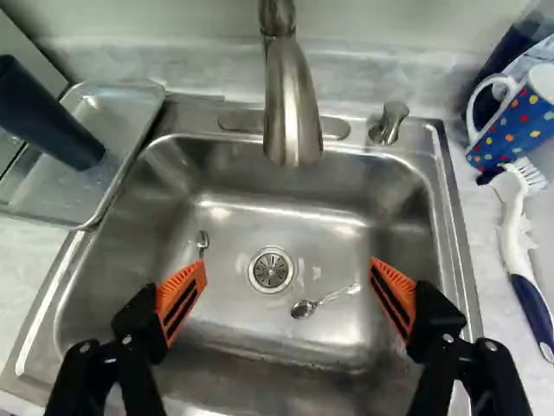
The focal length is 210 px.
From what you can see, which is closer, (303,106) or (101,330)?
(303,106)

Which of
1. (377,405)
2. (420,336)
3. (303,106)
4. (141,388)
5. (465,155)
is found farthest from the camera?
(465,155)

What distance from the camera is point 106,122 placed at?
1.430 ft

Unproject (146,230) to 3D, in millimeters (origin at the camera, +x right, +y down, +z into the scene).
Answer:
(-299, 33, 446)

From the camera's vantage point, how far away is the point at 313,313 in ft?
1.550

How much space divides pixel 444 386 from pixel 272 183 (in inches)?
18.12

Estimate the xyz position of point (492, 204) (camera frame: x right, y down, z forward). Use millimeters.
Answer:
(341, -18, 333)

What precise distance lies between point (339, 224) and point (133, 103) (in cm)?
55.4

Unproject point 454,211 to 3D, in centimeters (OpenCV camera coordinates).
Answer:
(27.4, -0.8, 33.1)

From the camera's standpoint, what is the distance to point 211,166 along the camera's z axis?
1.588 feet

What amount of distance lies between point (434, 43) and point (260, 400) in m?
0.617

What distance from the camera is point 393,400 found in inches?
11.75

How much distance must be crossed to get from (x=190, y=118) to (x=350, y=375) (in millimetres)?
607

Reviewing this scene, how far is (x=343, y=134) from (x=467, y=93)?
0.240 m

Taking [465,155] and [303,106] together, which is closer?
[303,106]

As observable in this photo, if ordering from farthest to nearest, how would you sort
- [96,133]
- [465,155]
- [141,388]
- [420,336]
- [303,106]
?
[96,133] > [465,155] > [303,106] > [420,336] > [141,388]

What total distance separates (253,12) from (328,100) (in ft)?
0.648

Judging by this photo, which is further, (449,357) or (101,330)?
(101,330)

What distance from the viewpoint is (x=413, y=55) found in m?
0.345

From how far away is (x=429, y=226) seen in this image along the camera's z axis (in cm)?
33.3

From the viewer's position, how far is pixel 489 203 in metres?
0.334

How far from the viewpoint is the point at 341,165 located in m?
0.419

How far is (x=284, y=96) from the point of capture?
16.0cm
